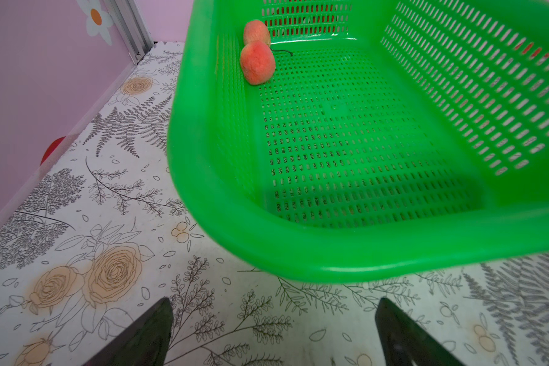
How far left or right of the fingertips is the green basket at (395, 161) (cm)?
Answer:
It's 12.0 centimeters right.
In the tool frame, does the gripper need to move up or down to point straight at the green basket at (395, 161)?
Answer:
Move the gripper up.
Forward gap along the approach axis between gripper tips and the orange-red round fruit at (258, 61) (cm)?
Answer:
I'd say 21.8 centimeters.
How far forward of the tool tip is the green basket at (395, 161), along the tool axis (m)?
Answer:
Around 0.128 meters to go.
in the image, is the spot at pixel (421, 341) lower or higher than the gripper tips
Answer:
The spot at pixel (421, 341) is lower in the image.
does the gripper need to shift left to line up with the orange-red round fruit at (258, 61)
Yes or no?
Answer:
Yes
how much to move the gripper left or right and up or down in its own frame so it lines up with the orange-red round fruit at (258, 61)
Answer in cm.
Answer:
Shift 1.6 centimeters left and 10.5 centimeters up.
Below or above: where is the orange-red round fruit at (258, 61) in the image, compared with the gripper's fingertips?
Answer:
The orange-red round fruit at (258, 61) appears above the gripper's fingertips in the image.
